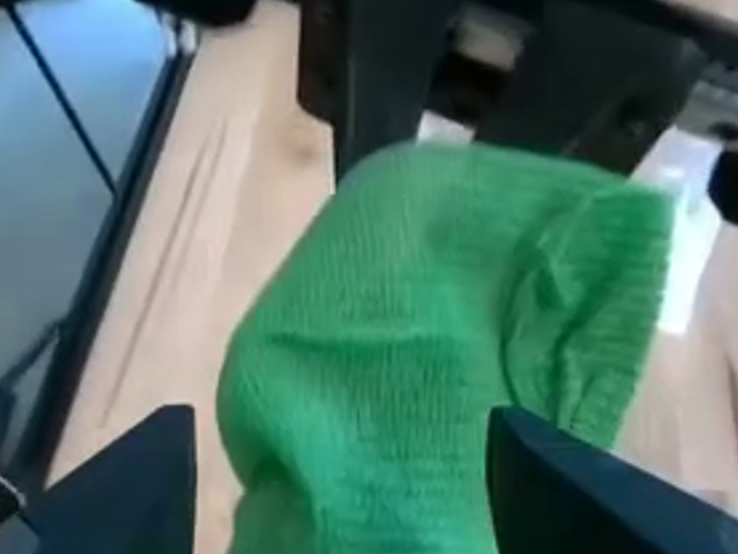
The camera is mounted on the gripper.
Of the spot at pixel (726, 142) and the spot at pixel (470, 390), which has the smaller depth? The spot at pixel (470, 390).
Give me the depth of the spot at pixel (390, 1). 15.9cm.
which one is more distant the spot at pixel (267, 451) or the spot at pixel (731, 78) The spot at pixel (731, 78).
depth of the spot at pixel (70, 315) 38.4cm.
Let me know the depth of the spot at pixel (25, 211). 166.6cm.
